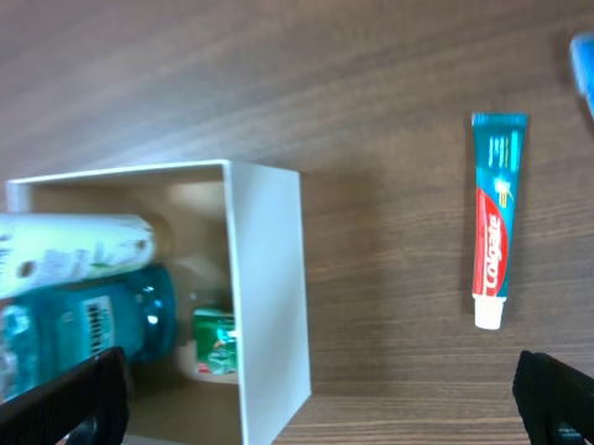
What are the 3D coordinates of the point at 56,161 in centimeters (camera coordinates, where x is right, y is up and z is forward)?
(-24.5, 6.3, 43.1)

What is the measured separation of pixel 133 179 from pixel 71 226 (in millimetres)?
61

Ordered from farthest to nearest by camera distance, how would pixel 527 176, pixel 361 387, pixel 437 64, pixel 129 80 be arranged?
pixel 129 80
pixel 361 387
pixel 437 64
pixel 527 176

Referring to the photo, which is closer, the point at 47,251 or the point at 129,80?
the point at 47,251

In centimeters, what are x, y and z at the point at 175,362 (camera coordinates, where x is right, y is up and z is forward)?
(-11.1, -13.0, 38.1)

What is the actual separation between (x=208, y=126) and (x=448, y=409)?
30.0 centimetres

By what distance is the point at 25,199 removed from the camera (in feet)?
1.008

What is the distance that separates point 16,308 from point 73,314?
0.102 feet

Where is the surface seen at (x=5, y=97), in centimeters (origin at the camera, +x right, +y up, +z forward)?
(-31.2, 13.5, 45.7)

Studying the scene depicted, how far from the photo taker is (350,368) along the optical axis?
1.034 ft

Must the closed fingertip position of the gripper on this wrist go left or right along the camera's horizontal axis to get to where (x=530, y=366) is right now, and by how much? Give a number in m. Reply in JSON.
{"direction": "right", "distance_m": 0.044}

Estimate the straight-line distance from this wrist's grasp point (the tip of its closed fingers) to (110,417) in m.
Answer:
0.049

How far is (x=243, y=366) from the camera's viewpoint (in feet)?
0.761

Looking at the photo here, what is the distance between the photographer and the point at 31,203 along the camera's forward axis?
0.311 m

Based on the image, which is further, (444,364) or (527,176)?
(444,364)

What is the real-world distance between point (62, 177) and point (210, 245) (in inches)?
4.88

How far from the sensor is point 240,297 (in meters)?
0.231

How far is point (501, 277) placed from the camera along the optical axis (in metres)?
0.252

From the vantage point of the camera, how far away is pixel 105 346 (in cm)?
30.2

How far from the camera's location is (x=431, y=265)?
0.287 meters

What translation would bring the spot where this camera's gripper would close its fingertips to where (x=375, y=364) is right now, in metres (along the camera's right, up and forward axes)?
(0.053, -0.075, 0.213)

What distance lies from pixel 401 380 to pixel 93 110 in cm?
37.7

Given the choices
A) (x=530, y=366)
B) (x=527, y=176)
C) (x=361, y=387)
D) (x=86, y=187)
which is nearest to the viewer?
(x=530, y=366)

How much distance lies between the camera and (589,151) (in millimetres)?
244

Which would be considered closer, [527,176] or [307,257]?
[527,176]

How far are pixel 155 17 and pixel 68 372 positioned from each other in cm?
37.5

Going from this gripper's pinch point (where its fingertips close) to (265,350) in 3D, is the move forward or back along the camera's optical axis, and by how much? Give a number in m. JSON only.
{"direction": "forward", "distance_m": 0.163}
